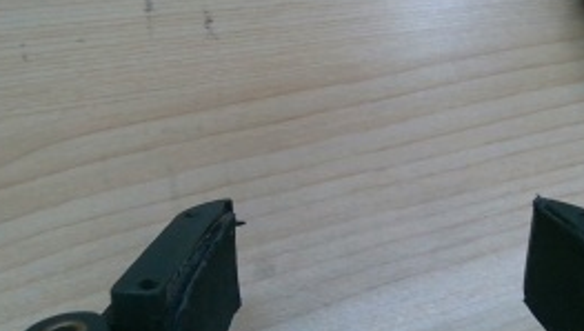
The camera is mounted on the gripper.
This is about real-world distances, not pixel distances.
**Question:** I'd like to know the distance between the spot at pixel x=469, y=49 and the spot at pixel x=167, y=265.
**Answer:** 15.3 cm.

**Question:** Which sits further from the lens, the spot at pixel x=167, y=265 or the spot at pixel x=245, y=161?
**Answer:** The spot at pixel x=245, y=161.

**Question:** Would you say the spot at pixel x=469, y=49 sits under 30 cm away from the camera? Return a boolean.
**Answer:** True

